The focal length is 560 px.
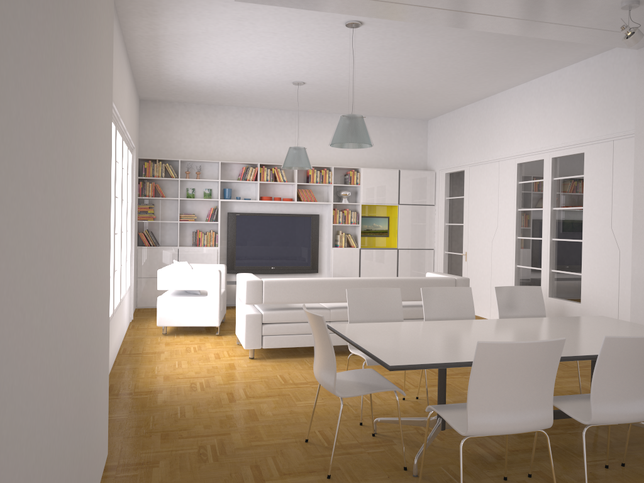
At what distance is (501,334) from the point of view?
380cm

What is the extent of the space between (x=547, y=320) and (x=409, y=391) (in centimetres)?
132

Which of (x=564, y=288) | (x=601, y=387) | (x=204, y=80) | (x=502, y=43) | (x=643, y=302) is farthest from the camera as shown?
(x=204, y=80)

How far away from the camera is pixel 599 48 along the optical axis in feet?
20.8

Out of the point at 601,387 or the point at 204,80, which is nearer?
the point at 601,387

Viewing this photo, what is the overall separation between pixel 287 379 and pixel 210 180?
507 centimetres

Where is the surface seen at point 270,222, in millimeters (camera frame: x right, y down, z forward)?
(-914, -134, 9941)

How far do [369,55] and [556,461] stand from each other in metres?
4.93

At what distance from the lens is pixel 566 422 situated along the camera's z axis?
4161 millimetres

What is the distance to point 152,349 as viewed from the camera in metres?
6.26

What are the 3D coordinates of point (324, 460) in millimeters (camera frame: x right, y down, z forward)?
(14, 1417, 3432)

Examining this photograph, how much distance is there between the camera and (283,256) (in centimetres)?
1001

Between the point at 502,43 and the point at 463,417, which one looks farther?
the point at 502,43

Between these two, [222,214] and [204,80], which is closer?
[204,80]

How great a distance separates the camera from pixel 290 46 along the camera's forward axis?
6.46 metres

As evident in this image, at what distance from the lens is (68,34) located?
195 centimetres

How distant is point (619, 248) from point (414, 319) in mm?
2409

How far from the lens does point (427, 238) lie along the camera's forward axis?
1051cm

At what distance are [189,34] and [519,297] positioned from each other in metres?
4.38

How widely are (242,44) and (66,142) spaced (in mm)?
4847

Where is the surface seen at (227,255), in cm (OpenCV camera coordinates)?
(-164, 44, 975)

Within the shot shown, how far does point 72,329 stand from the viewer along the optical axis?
2.11m

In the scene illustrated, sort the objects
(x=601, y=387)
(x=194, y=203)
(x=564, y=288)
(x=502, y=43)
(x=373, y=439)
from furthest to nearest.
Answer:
(x=194, y=203) → (x=564, y=288) → (x=502, y=43) → (x=373, y=439) → (x=601, y=387)
